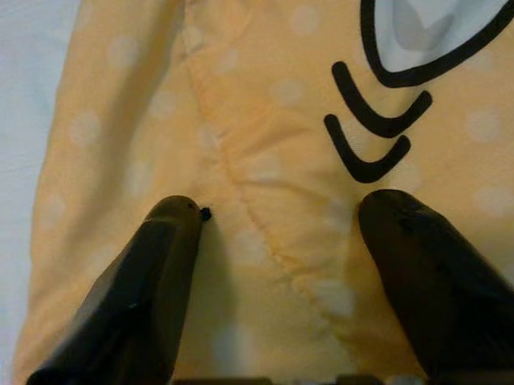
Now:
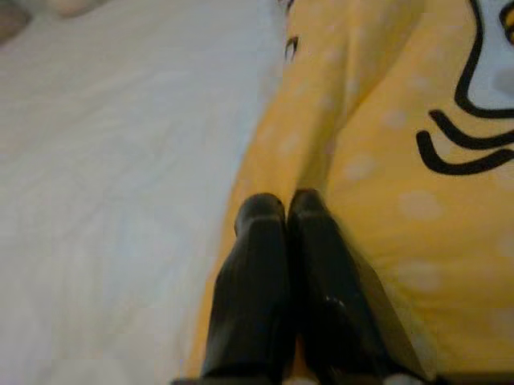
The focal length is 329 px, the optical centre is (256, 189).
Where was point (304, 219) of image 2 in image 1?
on the gripper
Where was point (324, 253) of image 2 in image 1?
on the gripper
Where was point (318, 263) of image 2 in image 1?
on the gripper
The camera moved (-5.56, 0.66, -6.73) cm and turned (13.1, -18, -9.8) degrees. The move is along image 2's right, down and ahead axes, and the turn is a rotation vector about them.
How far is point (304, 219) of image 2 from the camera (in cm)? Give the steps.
Match in image 1: it moves with the camera, so can't triangulate
Estimated depth ≈ 8.0 cm
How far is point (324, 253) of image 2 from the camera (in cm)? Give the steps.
Match in image 1: it moves with the camera, so can't triangulate
Estimated depth ≈ 6.8 cm
